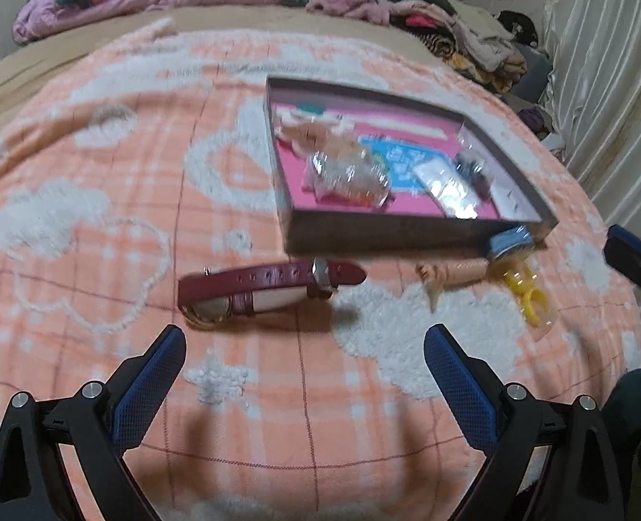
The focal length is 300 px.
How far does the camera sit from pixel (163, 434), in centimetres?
About 12 centimetres
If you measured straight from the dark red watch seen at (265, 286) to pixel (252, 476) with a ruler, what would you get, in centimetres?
About 10 centimetres
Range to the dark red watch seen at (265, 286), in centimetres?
About 14 centimetres
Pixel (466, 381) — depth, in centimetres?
About 8 centimetres
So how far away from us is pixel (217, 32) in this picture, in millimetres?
About 526 millimetres
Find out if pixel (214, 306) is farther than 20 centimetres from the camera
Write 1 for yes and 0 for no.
0
